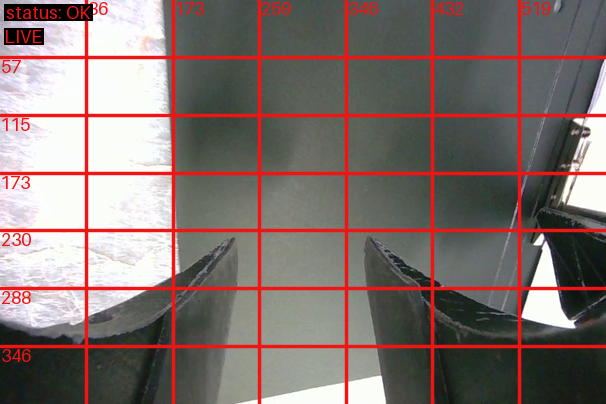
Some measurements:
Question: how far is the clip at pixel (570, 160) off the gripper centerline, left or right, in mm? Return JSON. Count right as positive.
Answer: {"right_mm": 194}

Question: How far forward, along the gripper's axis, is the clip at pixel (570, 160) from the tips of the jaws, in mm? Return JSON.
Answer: {"value_mm": 110}

